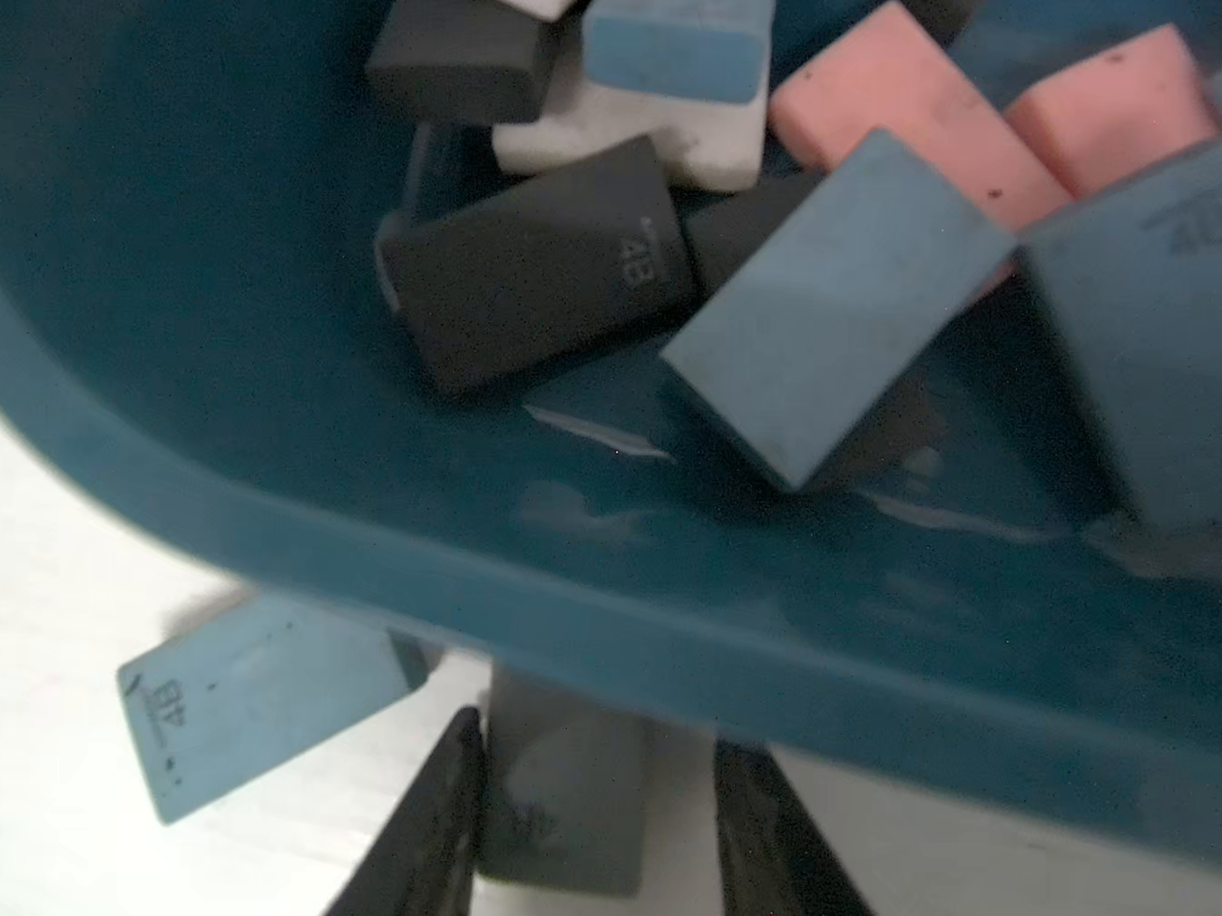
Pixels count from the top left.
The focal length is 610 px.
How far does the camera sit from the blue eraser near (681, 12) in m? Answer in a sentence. The camera's distance to the blue eraser near (681, 12) comes out to 0.081 metres.
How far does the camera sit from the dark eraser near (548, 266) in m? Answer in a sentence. The camera's distance to the dark eraser near (548, 266) comes out to 0.091 metres.
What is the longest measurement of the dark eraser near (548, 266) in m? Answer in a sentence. In real life, the dark eraser near (548, 266) is about 0.043 metres long.
